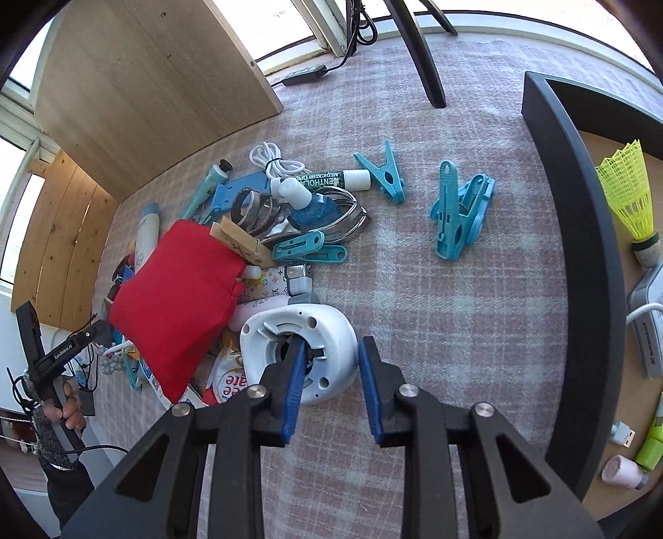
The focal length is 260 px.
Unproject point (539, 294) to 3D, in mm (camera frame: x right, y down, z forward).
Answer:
(121, 11, 113)

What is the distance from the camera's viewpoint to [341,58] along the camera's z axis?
250 mm

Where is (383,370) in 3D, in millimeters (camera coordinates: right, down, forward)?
(19, 35, 89)

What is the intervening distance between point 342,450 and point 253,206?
174 millimetres

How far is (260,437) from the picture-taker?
0.06 m

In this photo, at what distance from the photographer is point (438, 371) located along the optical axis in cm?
12.9

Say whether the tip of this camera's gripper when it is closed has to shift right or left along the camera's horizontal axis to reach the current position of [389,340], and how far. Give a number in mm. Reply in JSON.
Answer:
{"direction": "right", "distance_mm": 32}

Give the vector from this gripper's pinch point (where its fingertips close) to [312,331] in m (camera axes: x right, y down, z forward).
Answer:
(-0.010, -0.012, -0.018)

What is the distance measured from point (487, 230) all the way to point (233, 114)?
1.012ft

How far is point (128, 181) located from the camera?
397 mm

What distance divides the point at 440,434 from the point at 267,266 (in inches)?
6.26

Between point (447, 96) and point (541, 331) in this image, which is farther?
point (447, 96)

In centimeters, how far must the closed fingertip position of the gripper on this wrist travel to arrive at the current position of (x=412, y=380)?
5.1

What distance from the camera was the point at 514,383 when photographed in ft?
0.35

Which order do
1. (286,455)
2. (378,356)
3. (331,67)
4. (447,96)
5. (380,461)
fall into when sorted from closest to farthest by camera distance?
(378,356)
(380,461)
(286,455)
(447,96)
(331,67)

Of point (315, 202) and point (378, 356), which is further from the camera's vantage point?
point (315, 202)

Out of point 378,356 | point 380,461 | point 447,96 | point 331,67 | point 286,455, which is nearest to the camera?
point 378,356

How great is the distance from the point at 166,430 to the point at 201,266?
5.07 inches

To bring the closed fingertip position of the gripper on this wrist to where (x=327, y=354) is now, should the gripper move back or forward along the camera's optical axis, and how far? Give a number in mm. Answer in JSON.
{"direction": "back", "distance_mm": 22}

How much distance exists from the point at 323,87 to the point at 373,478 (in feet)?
1.22

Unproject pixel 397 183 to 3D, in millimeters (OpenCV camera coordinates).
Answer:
(43, -61, 157)

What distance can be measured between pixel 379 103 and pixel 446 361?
0.23 m

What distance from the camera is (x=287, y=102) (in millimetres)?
260

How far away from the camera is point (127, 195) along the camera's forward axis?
1.468 feet

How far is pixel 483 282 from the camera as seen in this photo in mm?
130

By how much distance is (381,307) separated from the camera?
151 mm

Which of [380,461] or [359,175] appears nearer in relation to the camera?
[380,461]
